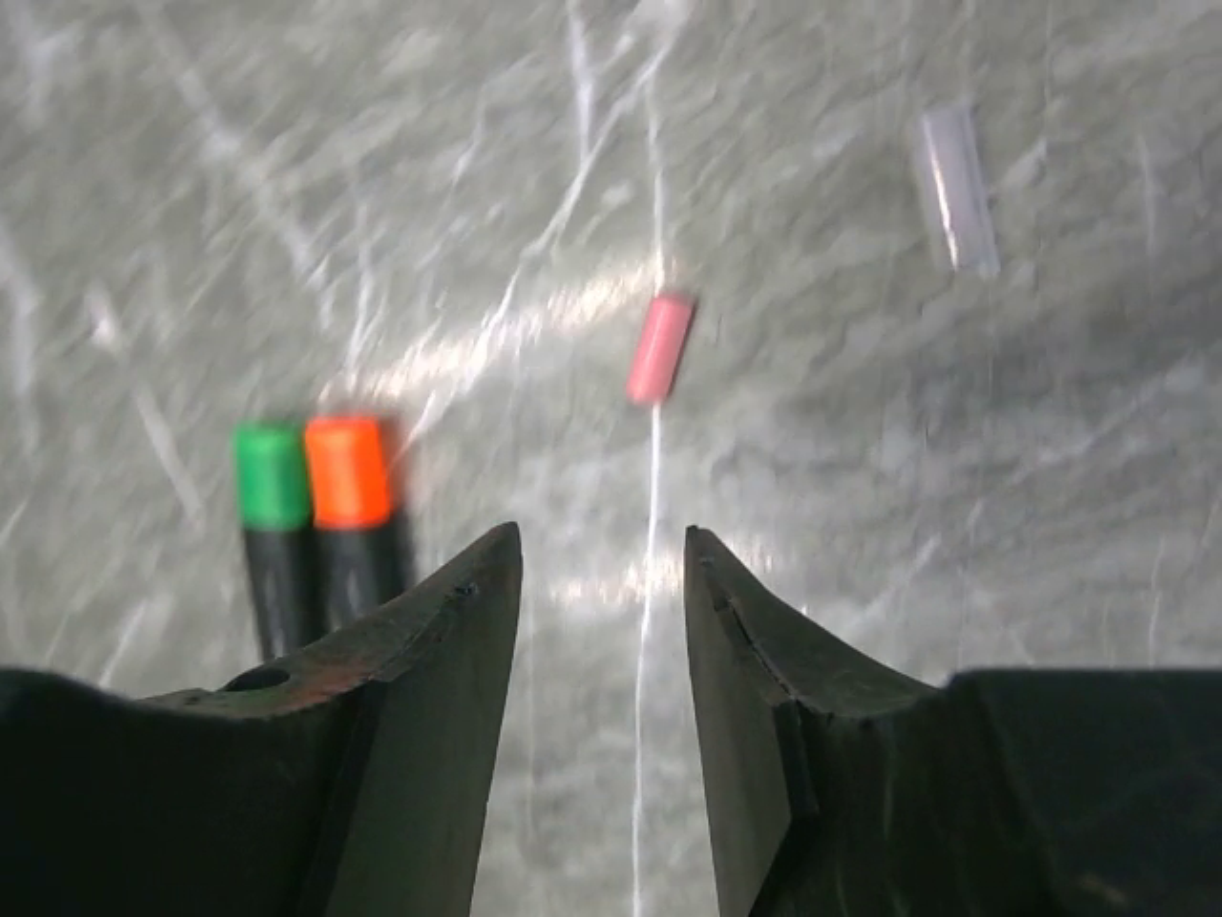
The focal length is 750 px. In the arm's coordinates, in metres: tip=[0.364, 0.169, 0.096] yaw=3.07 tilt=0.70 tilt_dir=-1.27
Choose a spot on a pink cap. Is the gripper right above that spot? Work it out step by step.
Pink cap: at (669, 319)
Spot straight below the gripper: (693, 453)
Offset right in the image ≈ -0.006 m
Offset up in the image ≈ 0.040 m
Image right, in the arm's axes = (cos(yaw), sin(yaw)) = (cos(3.07), sin(3.07)) = (-0.997, 0.072)
Image up, in the arm's axes = (-sin(yaw), cos(yaw)) = (-0.072, -0.997)
Move = offset right · image right + offset up · image up = -0.006 · (-0.997, 0.072) + 0.040 · (-0.072, -0.997) = (0.003, -0.040) m
New position = tip + move = (0.364, 0.169) + (0.003, -0.040) = (0.367, 0.129) m
Length of the move = √(0.003² + (-0.040)²) = 0.040 m
Lined up (within 0.02 m)? 0.040 ≥ 0.02, so no
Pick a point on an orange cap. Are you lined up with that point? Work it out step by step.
Orange cap: at (350, 478)
Spot straight below the gripper: (693, 453)
Offset right in the image ≈ -0.109 m
Offset up in the image ≈ -0.012 m
Image right, in the arm's axes = (cos(yaw), sin(yaw)) = (cos(3.07), sin(3.07)) = (-0.997, 0.072)
Image up, in the arm's axes = (-sin(yaw), cos(yaw)) = (-0.072, -0.997)
Move = offset right · image right + offset up · image up = -0.109 · (-0.997, 0.072) + (-0.012) · (-0.072, -0.997) = (0.110, 0.004) m
New position = tip + move = (0.364, 0.169) + (0.110, 0.004) = (0.474, 0.173) m
Length of the move = √(0.110² + 0.004²) = 0.110 m
Lined up (within 0.02 m)? 0.110 ≥ 0.02, so no
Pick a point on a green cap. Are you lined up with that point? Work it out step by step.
Green cap: at (273, 478)
Spot straight below the gripper: (693, 453)
Offset right in the image ≈ -0.140 m
Offset up in the image ≈ -0.014 m
Image right, in the arm's axes = (cos(yaw), sin(yaw)) = (cos(3.07), sin(3.07)) = (-0.997, 0.072)
Image up, in the arm's axes = (-sin(yaw), cos(yaw)) = (-0.072, -0.997)
Move = offset right · image right + offset up · image up = -0.140 · (-0.997, 0.072) + (-0.014) · (-0.072, -0.997) = (0.141, 0.004) m
New position = tip + move = (0.364, 0.169) + (0.141, 0.004) = (0.505, 0.173) m
Length of the move = √(0.141² + 0.004²) = 0.141 m
Lined up (within 0.02 m)? 0.141 ≥ 0.02, so no
